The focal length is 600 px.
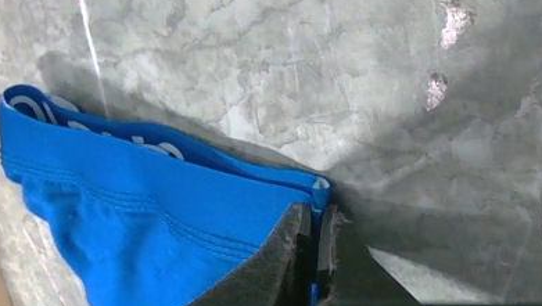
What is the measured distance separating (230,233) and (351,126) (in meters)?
0.063

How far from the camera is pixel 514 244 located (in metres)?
0.115

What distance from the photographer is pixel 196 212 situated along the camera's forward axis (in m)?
0.188

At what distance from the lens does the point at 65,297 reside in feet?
1.286

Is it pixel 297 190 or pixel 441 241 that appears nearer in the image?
pixel 441 241

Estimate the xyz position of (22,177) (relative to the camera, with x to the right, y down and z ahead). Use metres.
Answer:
(-0.097, 0.010, 0.252)

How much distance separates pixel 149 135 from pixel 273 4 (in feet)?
0.269

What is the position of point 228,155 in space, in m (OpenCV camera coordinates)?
(-0.012, 0.001, 0.174)

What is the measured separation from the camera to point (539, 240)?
11.0 cm

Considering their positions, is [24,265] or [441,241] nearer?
[441,241]

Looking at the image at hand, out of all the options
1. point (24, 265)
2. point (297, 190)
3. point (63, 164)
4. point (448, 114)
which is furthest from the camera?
point (24, 265)

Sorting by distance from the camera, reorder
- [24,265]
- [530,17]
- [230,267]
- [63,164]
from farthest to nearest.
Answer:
[24,265] > [63,164] > [230,267] > [530,17]

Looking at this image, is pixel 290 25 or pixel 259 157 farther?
pixel 259 157

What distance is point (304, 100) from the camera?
14.1cm

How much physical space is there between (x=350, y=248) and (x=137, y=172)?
0.357 feet

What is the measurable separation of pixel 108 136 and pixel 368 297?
0.463ft

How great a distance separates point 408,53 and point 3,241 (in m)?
0.394

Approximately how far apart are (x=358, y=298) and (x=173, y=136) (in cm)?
11.5

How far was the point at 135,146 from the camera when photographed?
0.198 m

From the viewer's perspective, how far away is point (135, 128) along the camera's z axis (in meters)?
0.204

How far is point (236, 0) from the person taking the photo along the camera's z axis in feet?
0.464

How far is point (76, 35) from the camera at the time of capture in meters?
0.210

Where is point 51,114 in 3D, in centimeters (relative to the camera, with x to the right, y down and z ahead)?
(-8.1, -1.5, 23.6)
